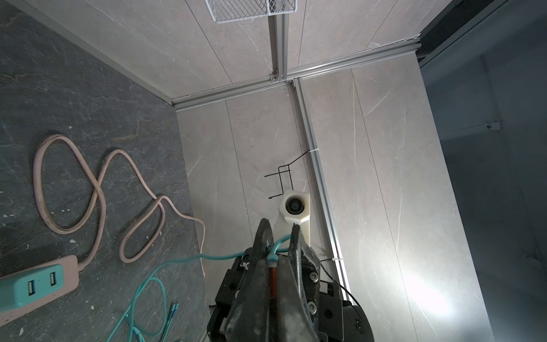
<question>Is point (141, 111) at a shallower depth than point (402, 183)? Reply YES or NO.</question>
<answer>YES</answer>
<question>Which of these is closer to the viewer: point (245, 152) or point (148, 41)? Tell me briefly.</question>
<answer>Point (148, 41), I think.</answer>
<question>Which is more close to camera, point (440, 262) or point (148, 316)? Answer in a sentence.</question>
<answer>Point (148, 316) is in front.</answer>
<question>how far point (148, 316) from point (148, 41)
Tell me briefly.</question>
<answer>Just about 57.0 cm.</answer>
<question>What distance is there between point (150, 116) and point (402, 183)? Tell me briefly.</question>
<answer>About 86.0 cm, straight-line.</answer>
